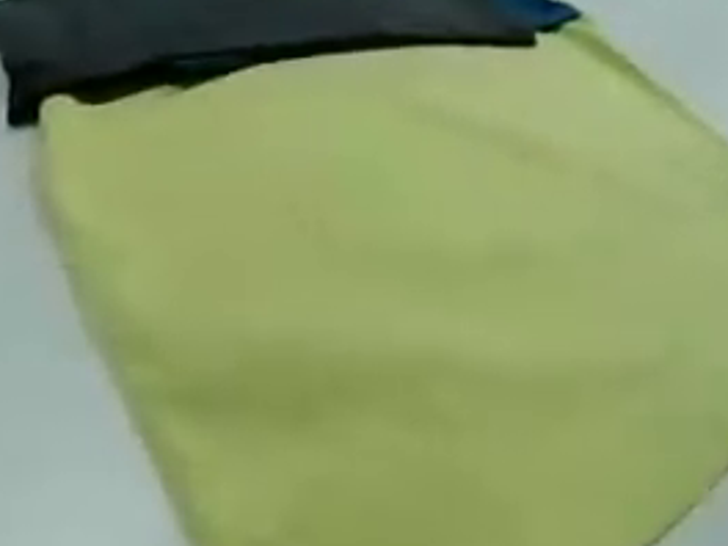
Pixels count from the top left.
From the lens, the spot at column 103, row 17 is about 25.6 centimetres away.
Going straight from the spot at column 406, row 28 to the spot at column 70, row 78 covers 16.8 centimetres.
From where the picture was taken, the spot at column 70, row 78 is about 21.4 centimetres away.
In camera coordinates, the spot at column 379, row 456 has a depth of 14.2 centimetres.
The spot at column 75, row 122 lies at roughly 20.5 centimetres from the camera.
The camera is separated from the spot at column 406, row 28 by 29.2 centimetres.
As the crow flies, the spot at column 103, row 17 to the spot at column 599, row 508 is 29.6 centimetres.
